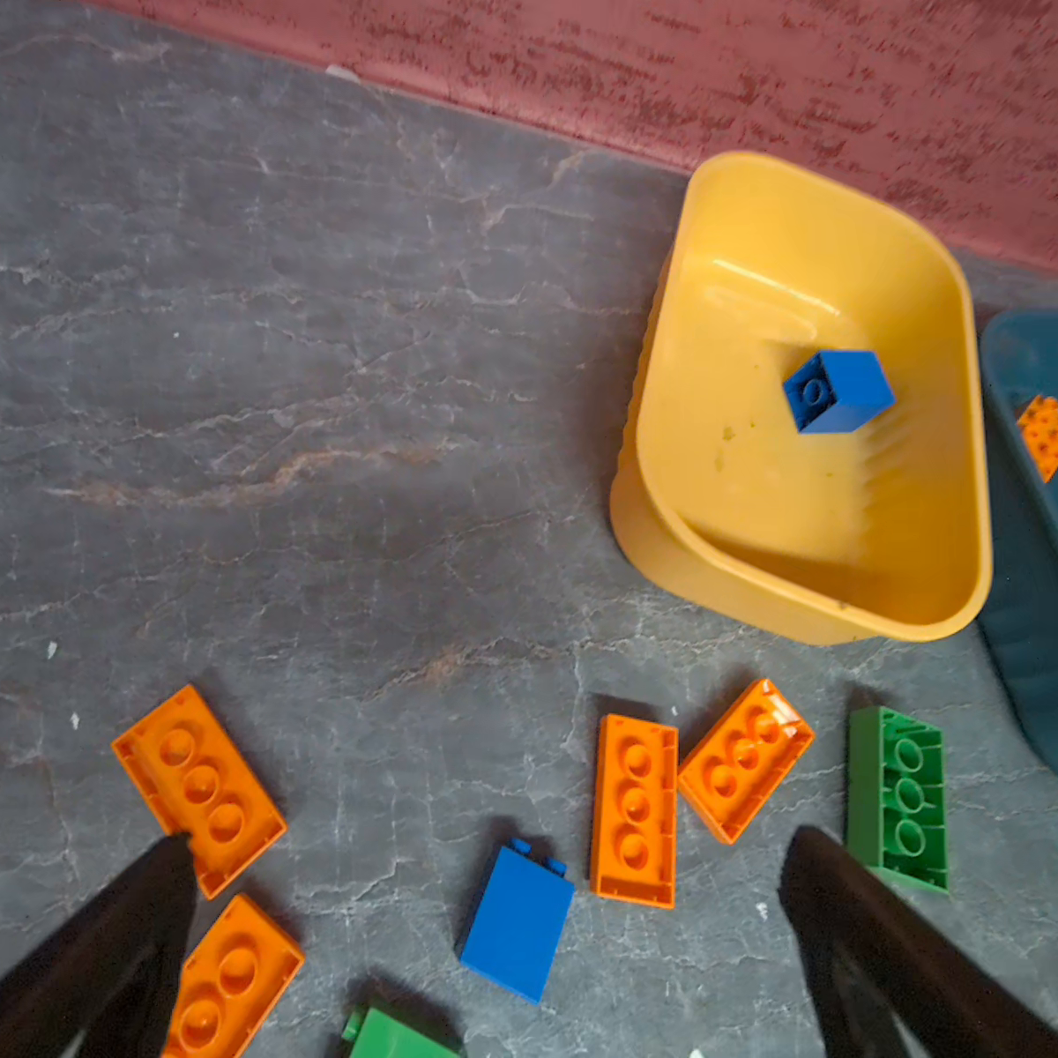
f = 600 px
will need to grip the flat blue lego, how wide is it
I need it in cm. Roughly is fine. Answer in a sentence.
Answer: Width-wise, the flat blue lego comes in at 3 cm.
